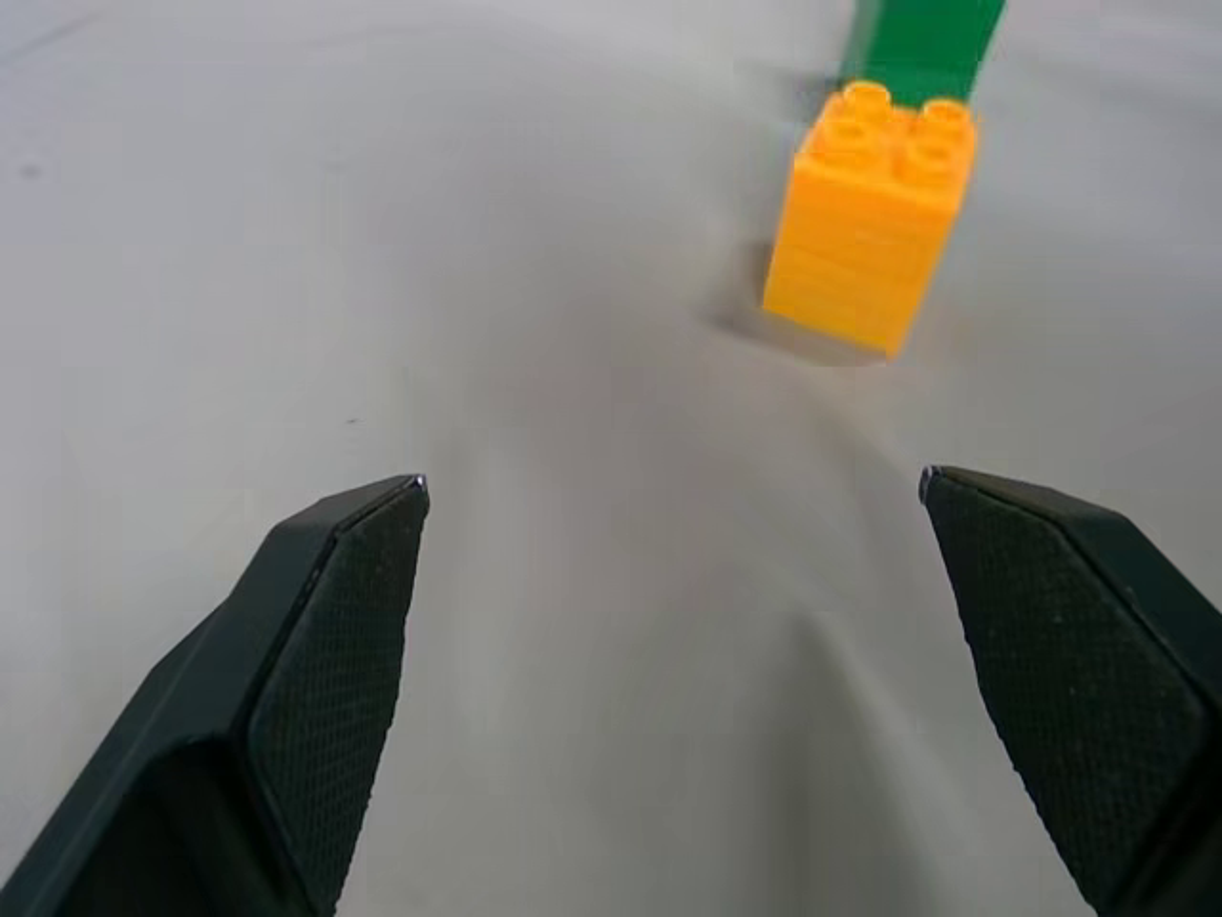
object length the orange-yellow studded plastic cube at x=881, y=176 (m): 0.047
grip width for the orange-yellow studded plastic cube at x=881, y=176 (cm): 3.1
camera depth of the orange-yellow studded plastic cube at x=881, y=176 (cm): 13.9
